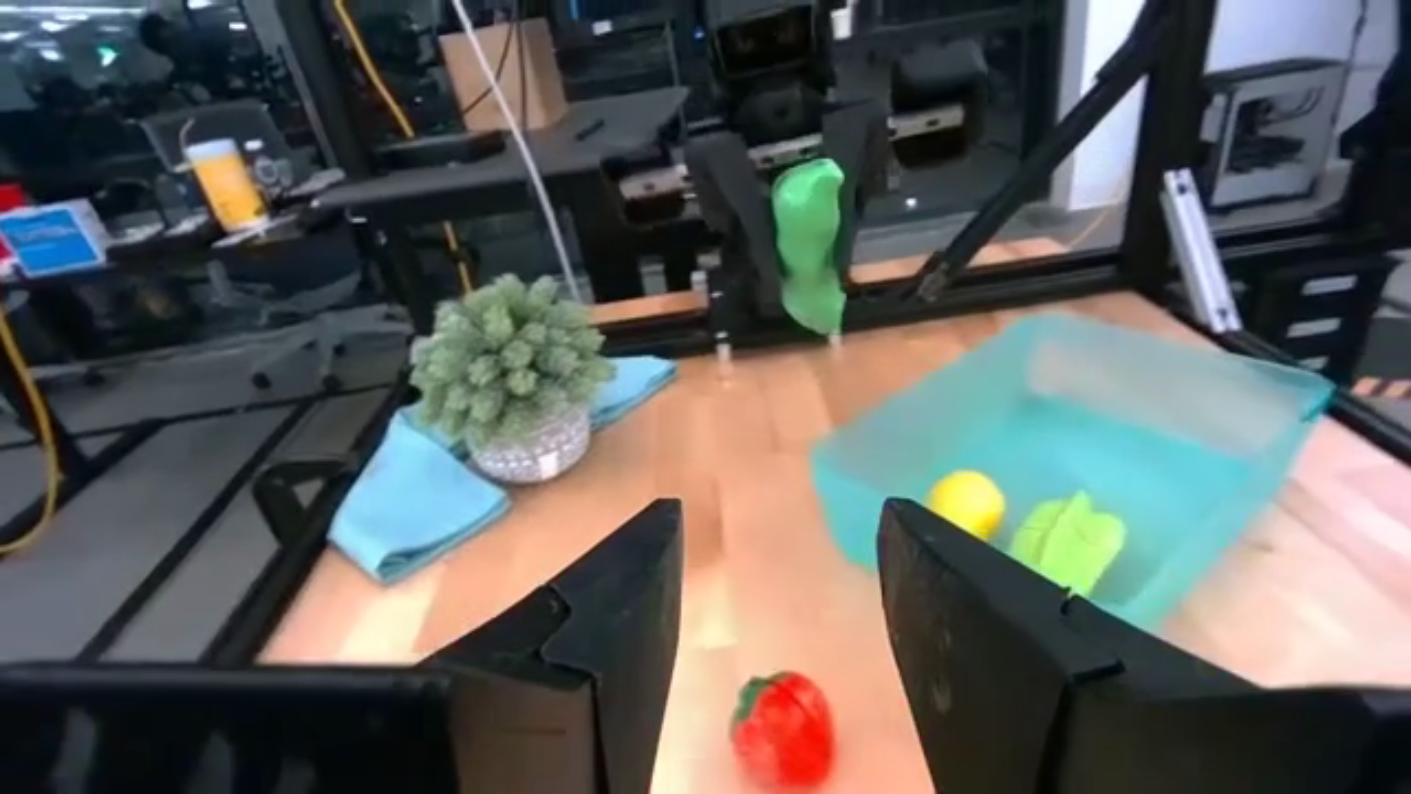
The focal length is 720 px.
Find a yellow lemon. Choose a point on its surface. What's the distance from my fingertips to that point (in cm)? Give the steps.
Where the fingertips would meet: at (778, 529), depth ≈ 11.0 cm
Yellow lemon: at (962, 499), depth ≈ 40.7 cm
Ahead = object depth - fingertip depth = 40.7 - 11.0 = 29.7 cm
Right of the fingertips ≈ 13.3 cm
Down from the fingertips ≈ 3.5 cm
Straight-line distance = √(ahead² + right² + down²) = √(29.7² + 13.3² + 3.5²) = 32.7 cm
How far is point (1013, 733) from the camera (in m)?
0.066
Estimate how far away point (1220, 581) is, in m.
0.379
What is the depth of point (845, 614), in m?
0.397
